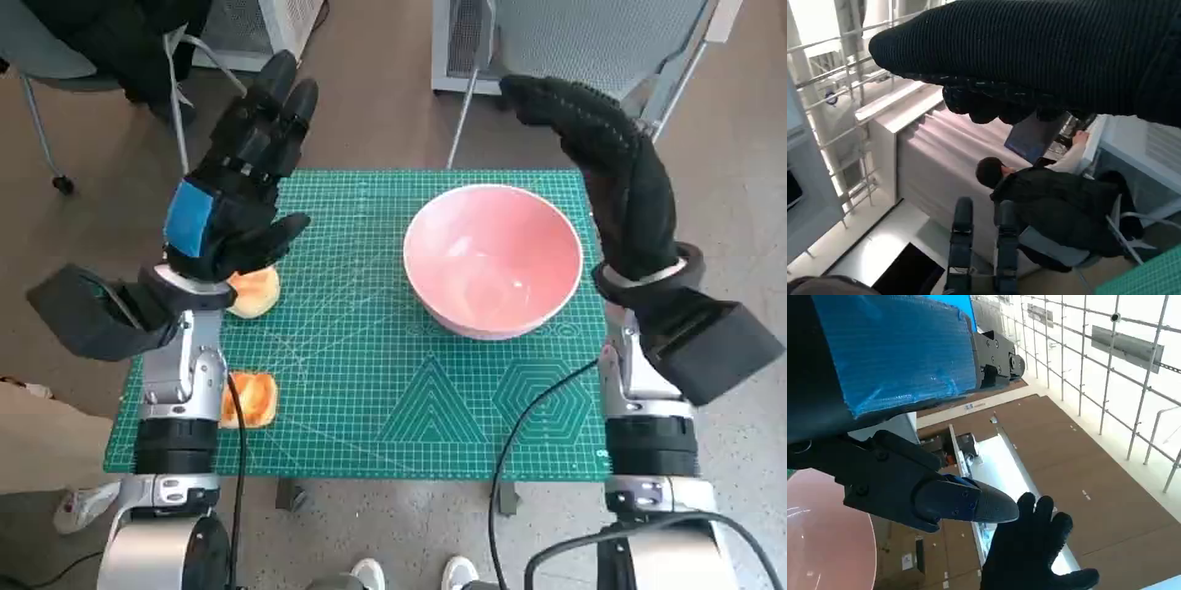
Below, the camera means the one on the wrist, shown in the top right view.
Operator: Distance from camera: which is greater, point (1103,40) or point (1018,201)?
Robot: Point (1018,201)
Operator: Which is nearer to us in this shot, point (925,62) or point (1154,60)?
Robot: Point (1154,60)
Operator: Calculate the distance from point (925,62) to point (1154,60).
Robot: 6.0 cm
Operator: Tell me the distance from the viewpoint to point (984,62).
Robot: 6.8 cm
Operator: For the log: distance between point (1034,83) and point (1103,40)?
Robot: 1.8 cm
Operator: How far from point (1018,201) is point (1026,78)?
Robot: 102.7 cm
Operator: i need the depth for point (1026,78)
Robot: 6.6 cm
